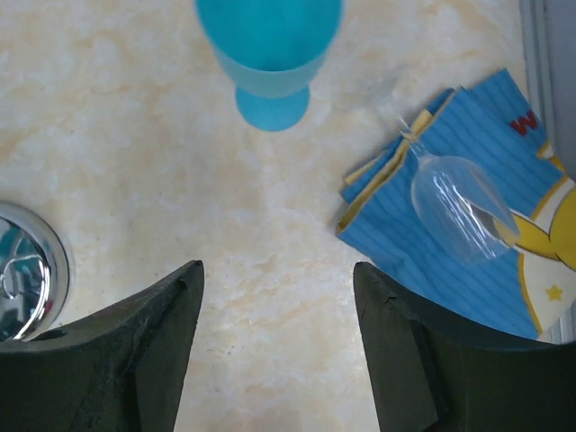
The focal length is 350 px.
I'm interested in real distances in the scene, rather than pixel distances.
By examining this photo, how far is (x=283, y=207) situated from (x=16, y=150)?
0.271 metres

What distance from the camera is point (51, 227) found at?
351 mm

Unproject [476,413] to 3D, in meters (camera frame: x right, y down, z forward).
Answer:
(0.033, 0.034, 0.061)

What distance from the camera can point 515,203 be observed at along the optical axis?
349 millimetres

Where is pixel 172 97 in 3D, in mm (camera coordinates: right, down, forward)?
(-116, -122, 352)

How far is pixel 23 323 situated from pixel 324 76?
38.0cm

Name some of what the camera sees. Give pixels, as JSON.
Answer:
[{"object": "clear wine glass", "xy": [459, 211]}]

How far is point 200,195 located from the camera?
1.165 ft

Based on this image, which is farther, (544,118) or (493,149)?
(544,118)

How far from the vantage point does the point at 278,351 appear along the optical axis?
1.187ft

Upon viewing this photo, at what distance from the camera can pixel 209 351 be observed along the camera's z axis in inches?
14.14

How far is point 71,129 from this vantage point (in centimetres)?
34.8

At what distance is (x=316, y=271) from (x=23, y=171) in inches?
12.19

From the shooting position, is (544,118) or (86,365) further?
(544,118)

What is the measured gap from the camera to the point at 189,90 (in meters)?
0.352

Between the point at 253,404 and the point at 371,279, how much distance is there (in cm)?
30.5

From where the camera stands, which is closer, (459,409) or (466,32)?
(459,409)

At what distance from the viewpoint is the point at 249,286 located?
0.359 meters
